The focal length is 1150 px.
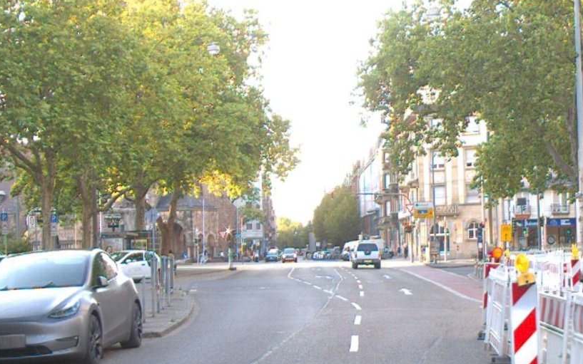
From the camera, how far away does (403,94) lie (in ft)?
156

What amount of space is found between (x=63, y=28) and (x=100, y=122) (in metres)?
4.90

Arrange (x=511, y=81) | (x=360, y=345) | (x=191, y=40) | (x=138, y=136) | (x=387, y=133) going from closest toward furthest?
(x=360, y=345), (x=511, y=81), (x=387, y=133), (x=138, y=136), (x=191, y=40)

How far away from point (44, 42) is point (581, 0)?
84.0 feet

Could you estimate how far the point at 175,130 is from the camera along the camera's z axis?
66.2 m

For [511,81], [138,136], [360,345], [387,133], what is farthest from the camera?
[138,136]

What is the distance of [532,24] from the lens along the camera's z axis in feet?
142

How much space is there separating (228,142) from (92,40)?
45.2ft

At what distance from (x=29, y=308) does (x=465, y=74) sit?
28382mm

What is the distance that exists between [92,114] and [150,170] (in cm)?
1139

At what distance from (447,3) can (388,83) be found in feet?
14.2

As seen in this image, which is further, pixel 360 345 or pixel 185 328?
pixel 185 328

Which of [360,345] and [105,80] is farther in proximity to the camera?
[105,80]

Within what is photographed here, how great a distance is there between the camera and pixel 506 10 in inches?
1952

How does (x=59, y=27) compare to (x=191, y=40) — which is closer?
(x=59, y=27)

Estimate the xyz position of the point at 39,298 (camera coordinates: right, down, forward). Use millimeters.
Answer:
(-3461, 1543, 16044)

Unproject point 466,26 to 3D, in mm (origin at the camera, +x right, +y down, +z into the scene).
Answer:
(7102, -6039, 46823)

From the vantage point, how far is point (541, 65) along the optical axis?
40.1m

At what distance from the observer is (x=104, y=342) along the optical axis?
1632 cm

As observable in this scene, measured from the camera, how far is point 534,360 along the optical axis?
39.9ft

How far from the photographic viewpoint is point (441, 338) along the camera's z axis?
64.7ft

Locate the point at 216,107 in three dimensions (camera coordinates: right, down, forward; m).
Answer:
(-5.12, -4.83, 80.33)

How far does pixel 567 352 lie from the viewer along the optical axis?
11.1 meters
